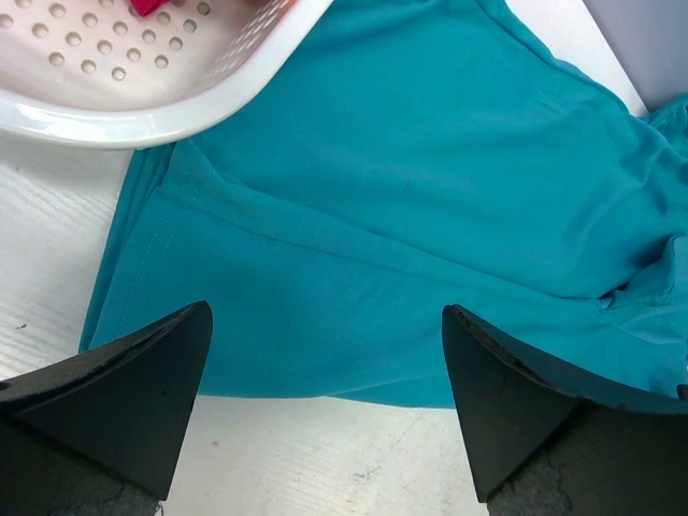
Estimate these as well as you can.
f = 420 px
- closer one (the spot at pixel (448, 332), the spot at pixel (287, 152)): The spot at pixel (448, 332)
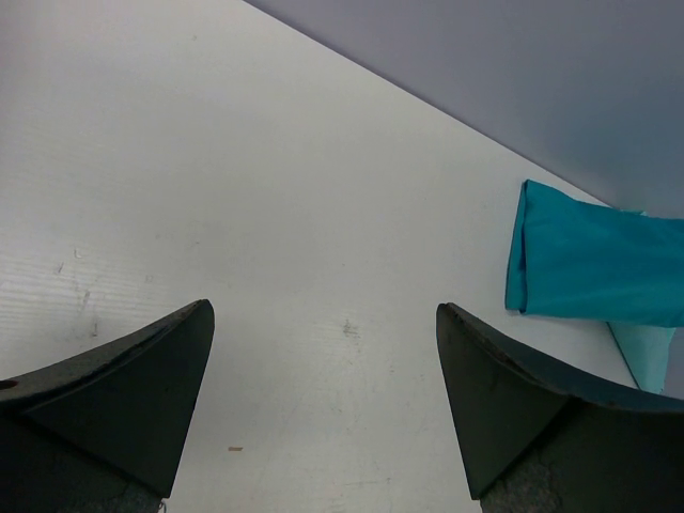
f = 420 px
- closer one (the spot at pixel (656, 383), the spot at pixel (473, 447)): The spot at pixel (473, 447)
